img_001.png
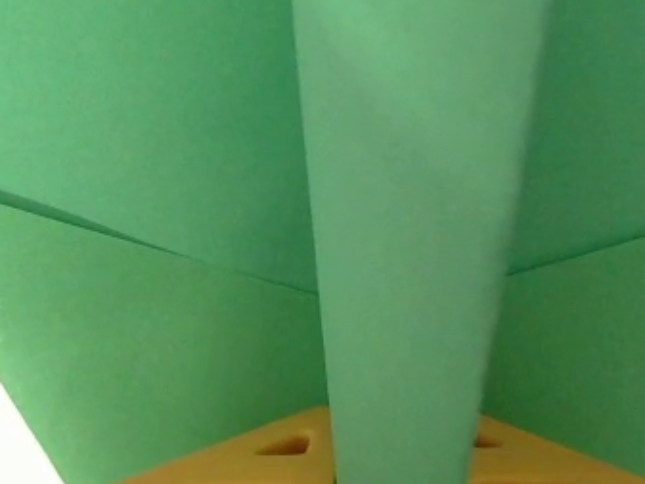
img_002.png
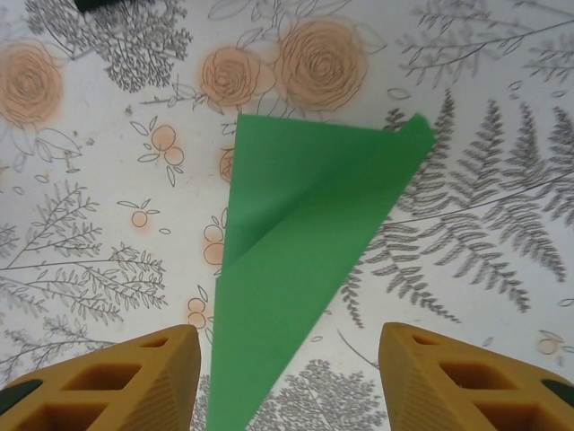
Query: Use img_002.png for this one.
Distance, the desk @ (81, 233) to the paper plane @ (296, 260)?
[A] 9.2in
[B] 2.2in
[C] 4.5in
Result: [C] 4.5in
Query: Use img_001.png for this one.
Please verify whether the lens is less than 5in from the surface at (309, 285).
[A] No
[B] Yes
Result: [B] Yes
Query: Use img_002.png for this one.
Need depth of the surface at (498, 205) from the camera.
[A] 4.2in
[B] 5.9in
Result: [B] 5.9in
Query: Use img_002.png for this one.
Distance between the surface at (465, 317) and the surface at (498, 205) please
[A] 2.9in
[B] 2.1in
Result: [B] 2.1in
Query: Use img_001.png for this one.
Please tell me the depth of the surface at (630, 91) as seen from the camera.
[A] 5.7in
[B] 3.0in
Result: [B] 3.0in
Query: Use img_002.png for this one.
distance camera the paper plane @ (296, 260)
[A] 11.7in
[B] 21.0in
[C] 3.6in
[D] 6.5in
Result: [D] 6.5in
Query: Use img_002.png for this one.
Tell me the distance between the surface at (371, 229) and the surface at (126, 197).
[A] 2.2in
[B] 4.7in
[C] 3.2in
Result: [B] 4.7in
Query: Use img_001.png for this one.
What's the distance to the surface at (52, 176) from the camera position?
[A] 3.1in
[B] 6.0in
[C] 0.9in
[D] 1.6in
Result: [A] 3.1in
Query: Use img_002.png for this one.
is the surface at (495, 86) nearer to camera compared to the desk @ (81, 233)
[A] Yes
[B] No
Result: [A] Yes
